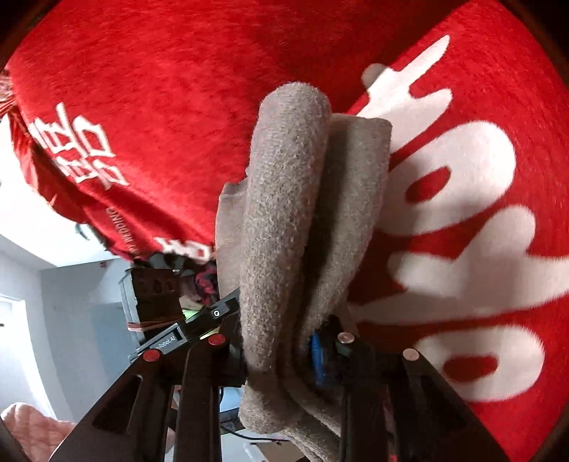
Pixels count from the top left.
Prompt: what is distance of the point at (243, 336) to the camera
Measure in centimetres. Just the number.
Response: 8.7

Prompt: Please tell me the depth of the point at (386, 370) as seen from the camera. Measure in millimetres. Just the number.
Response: 72

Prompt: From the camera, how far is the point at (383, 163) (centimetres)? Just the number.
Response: 8.7

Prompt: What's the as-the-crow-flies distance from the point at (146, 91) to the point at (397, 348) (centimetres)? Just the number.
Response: 35.2

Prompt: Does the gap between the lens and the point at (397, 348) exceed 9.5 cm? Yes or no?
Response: yes

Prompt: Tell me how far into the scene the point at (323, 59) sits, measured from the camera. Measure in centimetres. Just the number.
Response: 14.5

